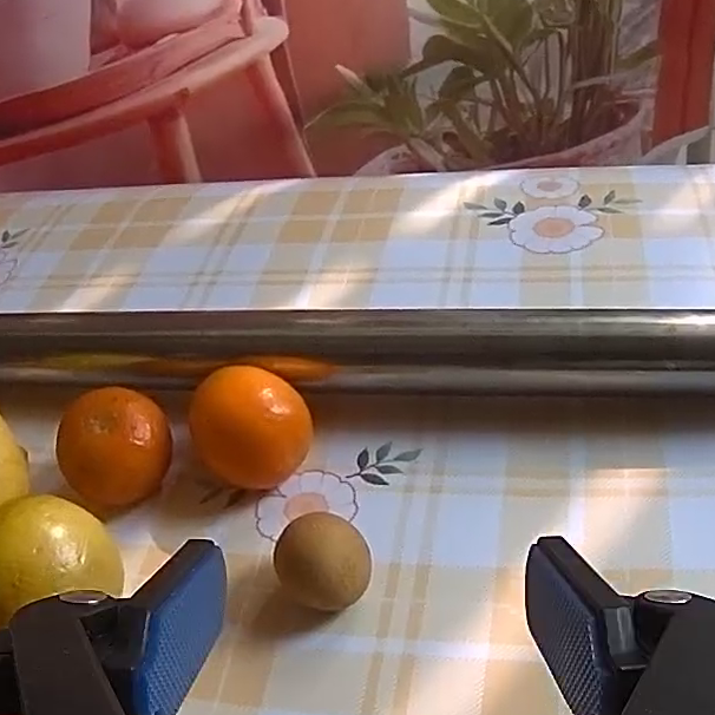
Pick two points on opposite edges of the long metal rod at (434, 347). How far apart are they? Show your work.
Actual size ~ 2.6 cm
Edge pixels: (434, 309), (434, 392)
Size in pixels = 392 - 309 = 83 px
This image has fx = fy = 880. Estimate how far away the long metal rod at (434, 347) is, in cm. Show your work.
Distance = focal length * actual size / size in pixels = 880 * 2.6 / 83 = 27.6 cm
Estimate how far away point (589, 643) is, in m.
0.101
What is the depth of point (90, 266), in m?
0.384
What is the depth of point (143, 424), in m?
0.264
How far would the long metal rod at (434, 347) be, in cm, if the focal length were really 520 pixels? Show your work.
Distance = focal length * actual size / size in pixels = 520 * 2.6 / 83 = 16.3 cm
